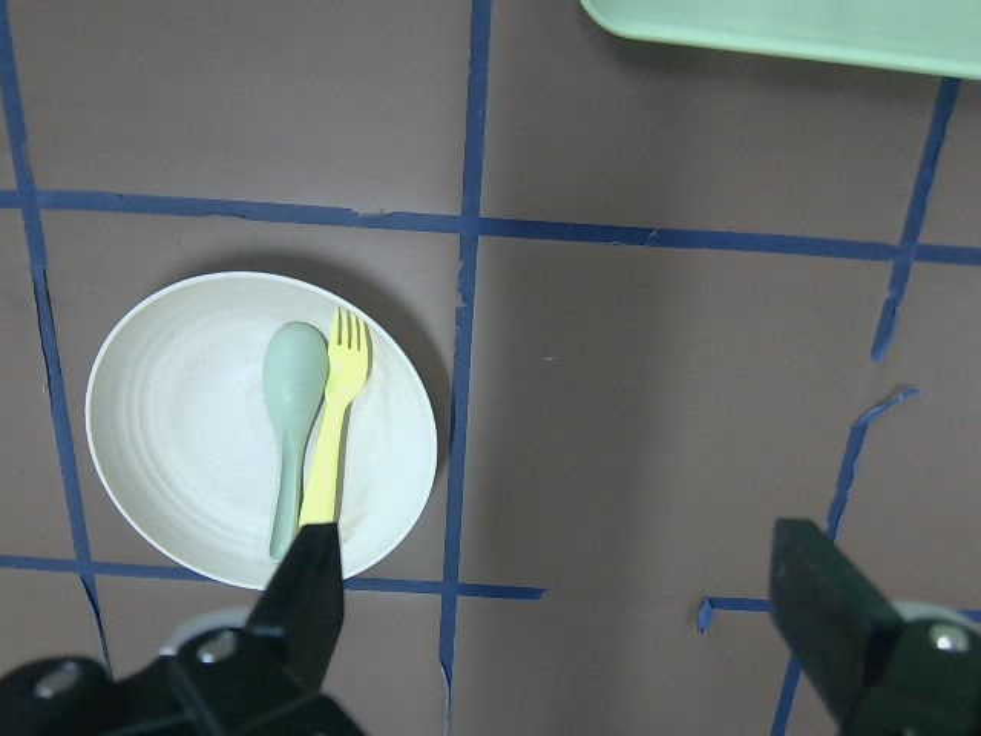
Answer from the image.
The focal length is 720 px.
lateral move to align with the off-white plate near (181,448) (m) = left by 0.210
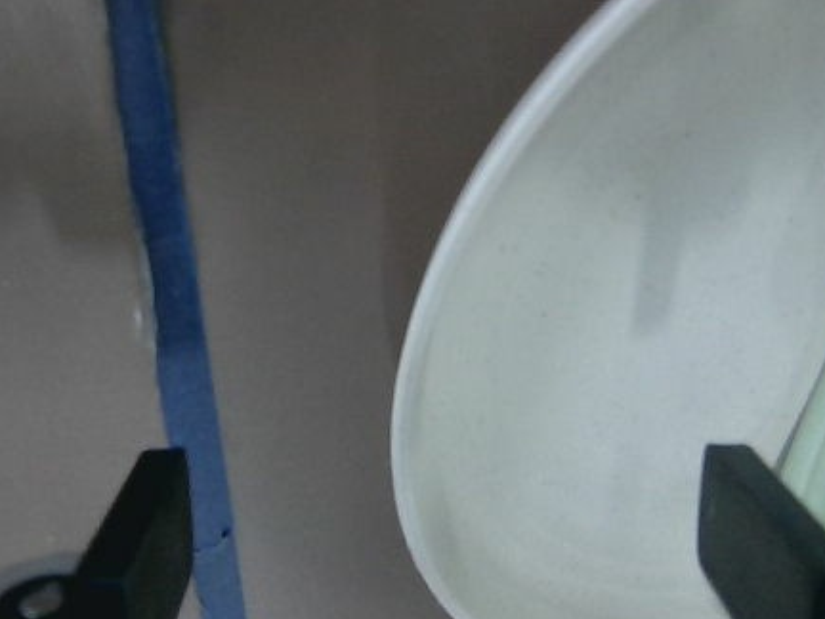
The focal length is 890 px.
lateral move to align with the off-white plate near (634,295) (m) = right by 0.038
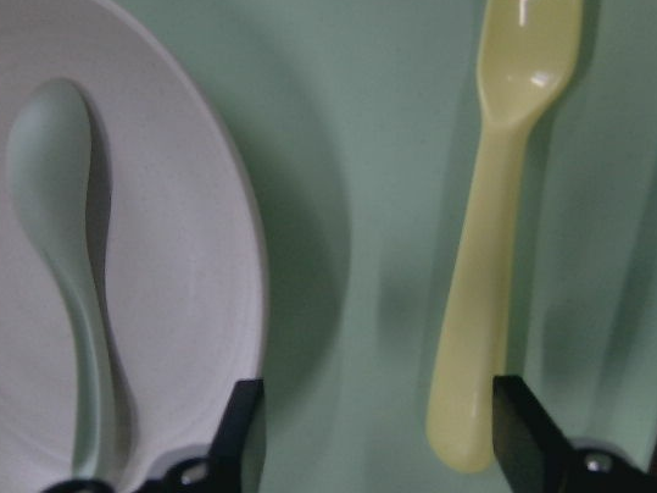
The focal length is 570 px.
lateral move to align with the mint-green spoon near (49,142) (m) = left by 0.108
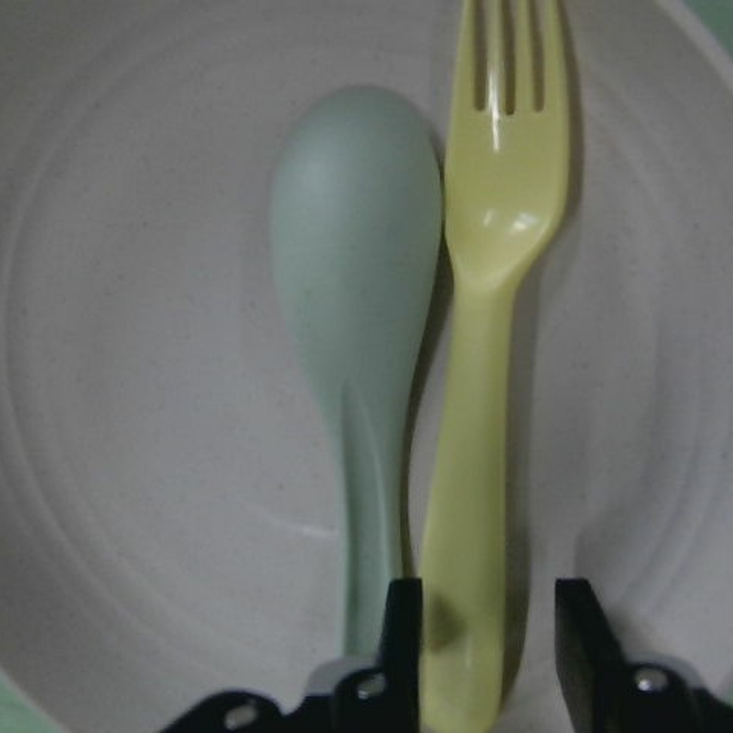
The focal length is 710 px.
lateral move to align with the off-white plate near (142,519) (m) = left by 0.084
